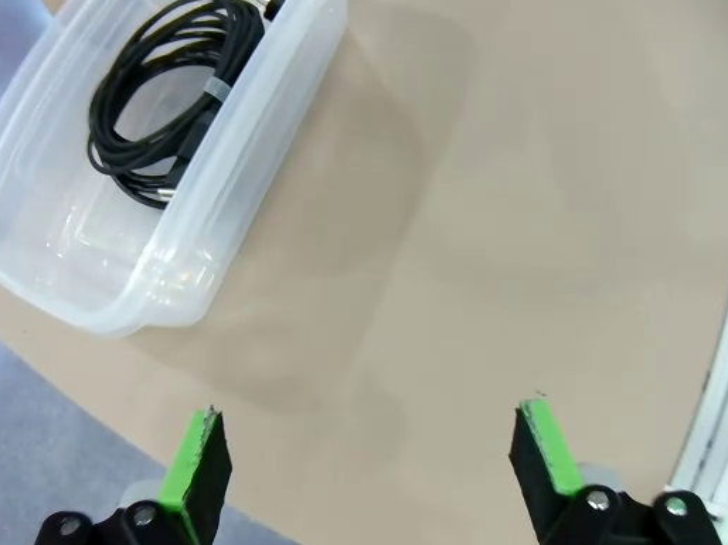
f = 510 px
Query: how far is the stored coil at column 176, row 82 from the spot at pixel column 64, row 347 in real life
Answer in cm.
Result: roughly 24.7 cm
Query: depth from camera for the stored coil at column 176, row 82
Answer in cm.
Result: roughly 41.1 cm
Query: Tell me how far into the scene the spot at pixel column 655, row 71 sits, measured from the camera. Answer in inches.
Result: roughly 14.0 in
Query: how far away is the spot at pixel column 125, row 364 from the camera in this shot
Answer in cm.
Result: roughly 36.4 cm
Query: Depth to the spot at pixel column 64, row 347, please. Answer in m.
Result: roughly 0.378 m
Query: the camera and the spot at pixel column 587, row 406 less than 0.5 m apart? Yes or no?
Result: yes
